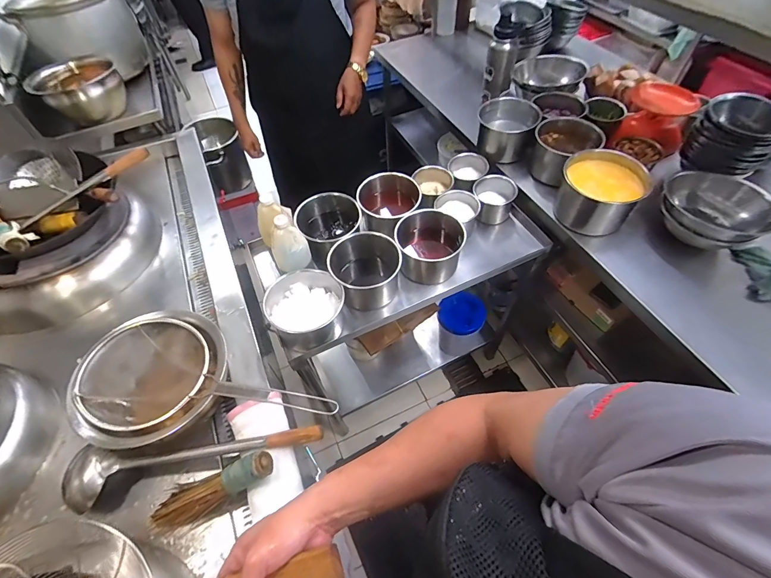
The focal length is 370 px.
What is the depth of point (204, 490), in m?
0.665
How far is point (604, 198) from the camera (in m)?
0.858
